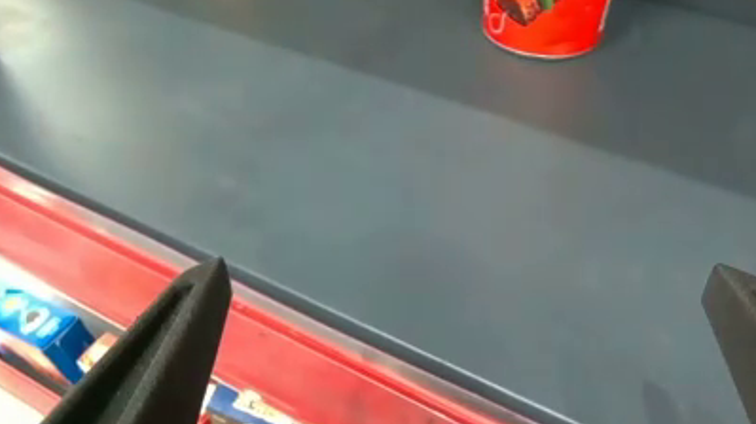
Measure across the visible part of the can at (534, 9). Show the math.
True span: about 6.5 cm
Endpoints: (484, 9), (607, 9)
Span in pixels = 607 - 484 = 123 px
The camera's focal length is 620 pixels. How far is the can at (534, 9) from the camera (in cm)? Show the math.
Distance = focal length * true span / span in pixels = 620 * 6.5 / 123 = 32.8 cm
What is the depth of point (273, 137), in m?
0.283
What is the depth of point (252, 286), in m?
0.237
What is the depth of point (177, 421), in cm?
9.6
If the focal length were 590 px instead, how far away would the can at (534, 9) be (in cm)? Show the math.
Distance = focal length * true span / span in pixels = 590 * 6.5 / 123 = 31.2 cm
